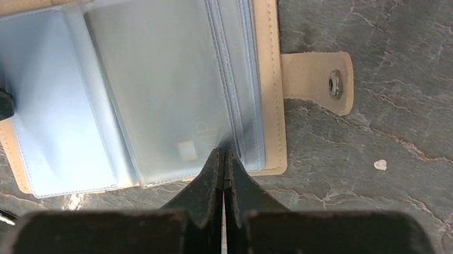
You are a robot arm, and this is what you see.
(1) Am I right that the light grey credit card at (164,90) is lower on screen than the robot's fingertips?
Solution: No.
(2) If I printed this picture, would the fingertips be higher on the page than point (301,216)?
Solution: Yes.
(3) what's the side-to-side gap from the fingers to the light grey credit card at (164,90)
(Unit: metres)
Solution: I'd say 0.028m to the left.
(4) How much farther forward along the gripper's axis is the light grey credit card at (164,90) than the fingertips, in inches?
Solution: About 0.9in along the axis.
